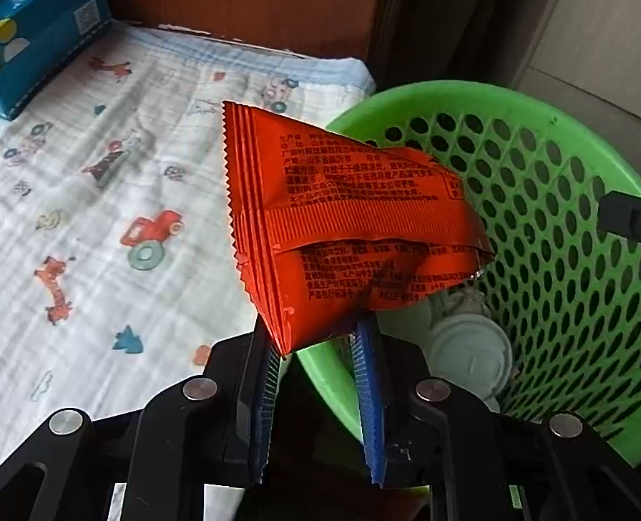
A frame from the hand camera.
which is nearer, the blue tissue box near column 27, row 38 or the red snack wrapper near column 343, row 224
the red snack wrapper

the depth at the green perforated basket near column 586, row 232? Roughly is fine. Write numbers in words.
thirty-one centimetres

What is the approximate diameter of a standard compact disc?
About 12 centimetres

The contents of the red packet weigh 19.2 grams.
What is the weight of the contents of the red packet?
The contents of the red packet weigh 19.2 grams.

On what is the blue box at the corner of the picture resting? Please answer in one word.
Cloth

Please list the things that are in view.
A red wrapper, a green perforated basket, a white patterned cloth, part of a blue box and a black gripper are in view.

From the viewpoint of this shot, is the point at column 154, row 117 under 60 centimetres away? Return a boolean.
true

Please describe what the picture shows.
The picture shows a black gripper with a shiny red packet at its jaws, between a patterned white cloth and a green basket with holes in it.

